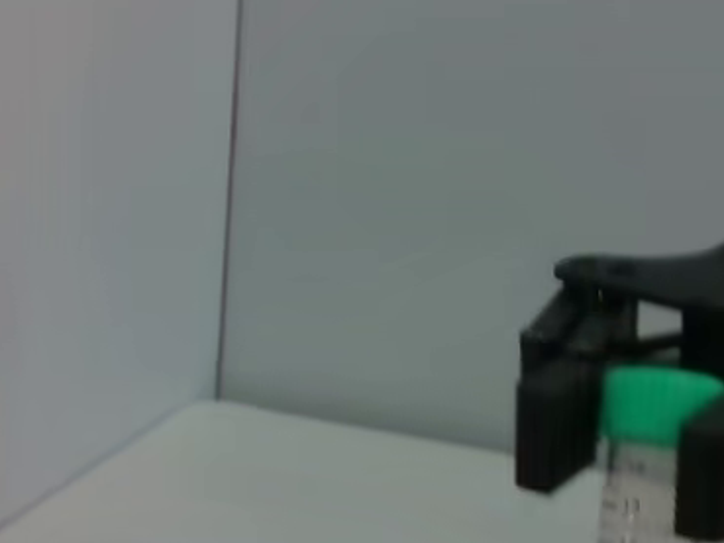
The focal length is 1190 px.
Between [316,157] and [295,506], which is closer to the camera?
[295,506]

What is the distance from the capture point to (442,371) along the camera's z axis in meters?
0.779

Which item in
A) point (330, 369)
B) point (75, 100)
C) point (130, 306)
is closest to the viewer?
point (75, 100)

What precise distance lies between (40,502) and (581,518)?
0.302 meters

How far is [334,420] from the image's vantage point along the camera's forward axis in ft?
2.651

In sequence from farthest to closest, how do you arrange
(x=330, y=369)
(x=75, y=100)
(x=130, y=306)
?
(x=330, y=369), (x=130, y=306), (x=75, y=100)

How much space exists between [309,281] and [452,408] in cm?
12.7

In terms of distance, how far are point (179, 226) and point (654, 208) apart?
0.940 ft

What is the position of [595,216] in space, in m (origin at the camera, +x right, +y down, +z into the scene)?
(0.142, -0.033, 0.731)

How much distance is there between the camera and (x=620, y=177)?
2.369ft

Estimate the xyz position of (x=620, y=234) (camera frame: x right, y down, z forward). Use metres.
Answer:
(0.157, -0.023, 0.729)

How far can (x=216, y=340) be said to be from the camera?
81.5cm

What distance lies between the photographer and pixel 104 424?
68.1 centimetres

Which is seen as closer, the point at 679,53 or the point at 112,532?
the point at 112,532

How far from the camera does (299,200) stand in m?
0.782

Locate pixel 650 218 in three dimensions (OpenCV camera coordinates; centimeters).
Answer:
(17.3, -3.2, 72.2)

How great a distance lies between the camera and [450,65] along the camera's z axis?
73.7 centimetres

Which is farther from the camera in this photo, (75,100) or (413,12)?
(413,12)

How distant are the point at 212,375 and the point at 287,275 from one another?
91 millimetres

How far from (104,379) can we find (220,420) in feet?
0.412

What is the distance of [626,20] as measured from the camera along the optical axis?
2.308 ft

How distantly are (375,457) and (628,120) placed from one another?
0.257 meters

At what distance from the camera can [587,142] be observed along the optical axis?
28.47 inches
